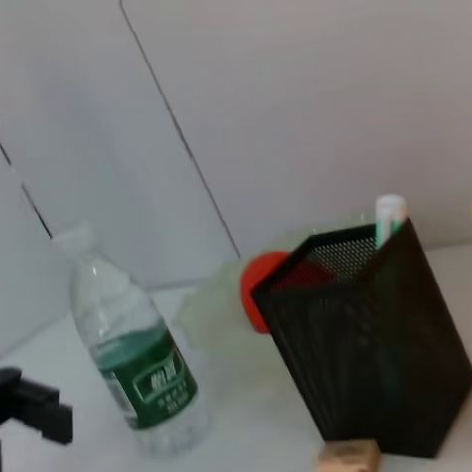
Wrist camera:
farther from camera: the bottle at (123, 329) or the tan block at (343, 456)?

The bottle, by depth.

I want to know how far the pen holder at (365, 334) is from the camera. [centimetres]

I'd estimate 30.6 centimetres.

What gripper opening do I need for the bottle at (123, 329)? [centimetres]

I'd say 5.7 centimetres.

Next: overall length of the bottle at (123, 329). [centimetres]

My estimate is 17.8 centimetres.

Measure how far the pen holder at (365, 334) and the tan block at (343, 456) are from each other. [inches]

approx 3.0 inches

